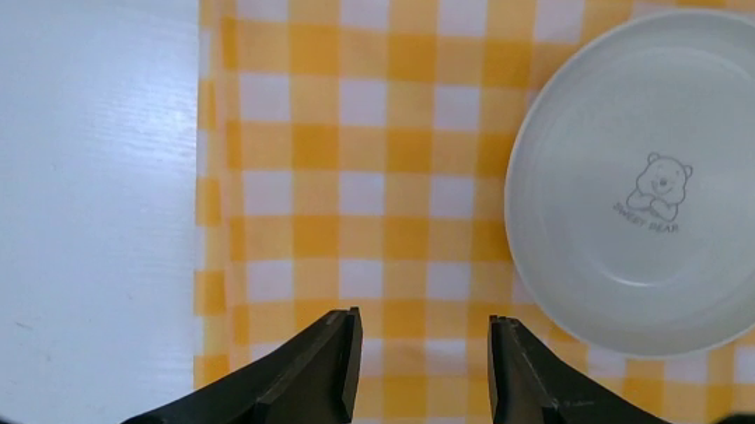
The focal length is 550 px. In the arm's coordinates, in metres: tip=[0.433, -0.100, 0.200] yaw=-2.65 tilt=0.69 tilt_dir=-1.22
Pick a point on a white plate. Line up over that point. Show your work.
White plate: pixel (674, 182)
Going straight down, the gripper lands at: (400, 233)
Error right in the picture ~ 0.165 m
Error up in the picture ~ 0.030 m
Picture right, in the arm's axes = (cos(yaw), sin(yaw)) = (cos(-2.65), sin(-2.65)) = (-0.882, -0.472)
Picture up, in the arm's axes = (-sin(yaw), cos(yaw)) = (0.472, -0.882)
Move = error right * picture right + error up * picture up = 0.165 * (-0.882, -0.472) + 0.030 * (0.472, -0.882) = (-0.131, -0.104) m
Target = tip + move = (0.433, -0.100) + (-0.131, -0.104) = (0.302, -0.204) m
Length of the move = sqrt((-0.131)**2 + (-0.104)**2) = 0.167 m
Lined up before the move (within 0.02 m)? 0.167 >= 0.02, so no
